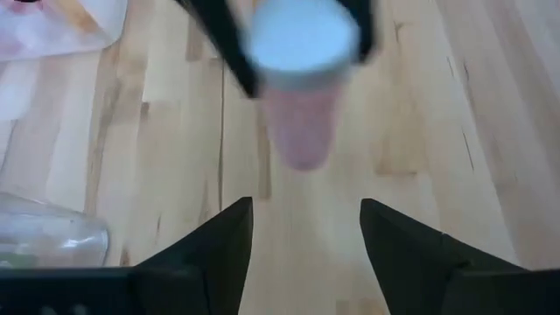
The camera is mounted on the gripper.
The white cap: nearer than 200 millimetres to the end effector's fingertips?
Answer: Yes.
